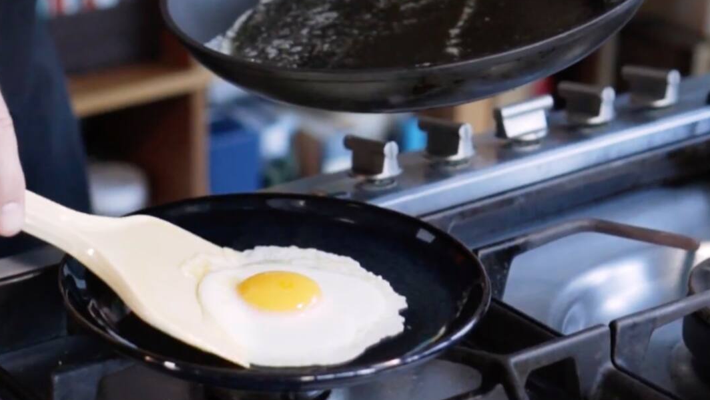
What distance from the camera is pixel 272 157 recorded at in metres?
2.27

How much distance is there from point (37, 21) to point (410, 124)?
41.1 inches

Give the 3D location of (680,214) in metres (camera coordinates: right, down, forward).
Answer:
(0.24, 0.01, 1.02)

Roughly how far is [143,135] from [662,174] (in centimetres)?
124

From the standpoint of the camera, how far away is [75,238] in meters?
0.79

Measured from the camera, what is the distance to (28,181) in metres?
1.31

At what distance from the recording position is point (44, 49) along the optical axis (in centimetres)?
136

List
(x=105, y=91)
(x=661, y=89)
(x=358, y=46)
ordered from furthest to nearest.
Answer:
(x=105, y=91), (x=661, y=89), (x=358, y=46)

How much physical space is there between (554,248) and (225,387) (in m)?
0.36

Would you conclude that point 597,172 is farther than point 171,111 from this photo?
No

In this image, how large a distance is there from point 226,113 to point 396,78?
147 cm

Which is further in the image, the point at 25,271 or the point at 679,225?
the point at 679,225

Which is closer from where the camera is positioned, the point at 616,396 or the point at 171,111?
the point at 616,396

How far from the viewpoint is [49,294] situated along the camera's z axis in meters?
0.82

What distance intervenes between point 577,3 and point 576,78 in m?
1.50

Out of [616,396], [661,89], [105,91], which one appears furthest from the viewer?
[105,91]

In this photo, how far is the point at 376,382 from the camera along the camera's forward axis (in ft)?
2.62

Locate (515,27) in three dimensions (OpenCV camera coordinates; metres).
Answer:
(0.11, -0.12, 0.94)

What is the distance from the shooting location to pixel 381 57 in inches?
35.7

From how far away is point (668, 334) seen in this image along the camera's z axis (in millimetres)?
866

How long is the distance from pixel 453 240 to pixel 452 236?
0.08 metres

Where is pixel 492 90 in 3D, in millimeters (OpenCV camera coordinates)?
(85, -68, 836)

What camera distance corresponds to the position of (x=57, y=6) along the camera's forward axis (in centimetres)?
190
